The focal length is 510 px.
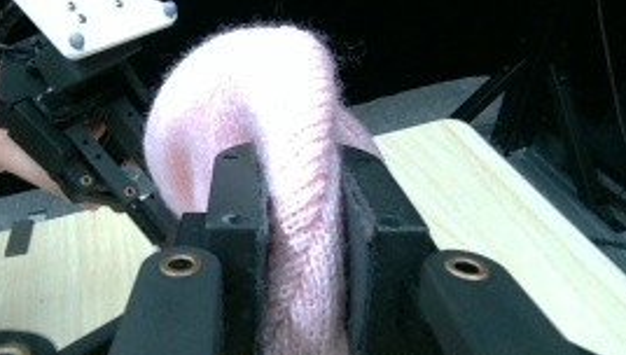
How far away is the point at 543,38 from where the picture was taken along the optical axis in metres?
1.35

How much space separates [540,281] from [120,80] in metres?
0.39

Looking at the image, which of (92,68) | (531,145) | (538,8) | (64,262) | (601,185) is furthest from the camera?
(531,145)

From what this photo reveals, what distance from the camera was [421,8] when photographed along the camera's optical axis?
1301mm

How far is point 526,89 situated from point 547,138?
201mm

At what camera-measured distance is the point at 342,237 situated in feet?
0.29

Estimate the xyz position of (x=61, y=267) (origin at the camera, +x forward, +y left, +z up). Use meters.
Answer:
(0.462, 0.239, -0.087)

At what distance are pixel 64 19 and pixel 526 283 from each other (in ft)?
1.40

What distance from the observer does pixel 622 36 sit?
1.32 metres

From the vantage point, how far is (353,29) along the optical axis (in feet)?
4.13

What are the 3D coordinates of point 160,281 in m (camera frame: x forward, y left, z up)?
(0.065, 0.020, -0.014)

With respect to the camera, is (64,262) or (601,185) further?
(601,185)

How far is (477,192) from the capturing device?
0.55 m

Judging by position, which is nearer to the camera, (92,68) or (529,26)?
(92,68)

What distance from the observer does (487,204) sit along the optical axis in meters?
0.54

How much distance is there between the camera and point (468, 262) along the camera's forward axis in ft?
0.24

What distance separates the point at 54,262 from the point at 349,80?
1.02 m
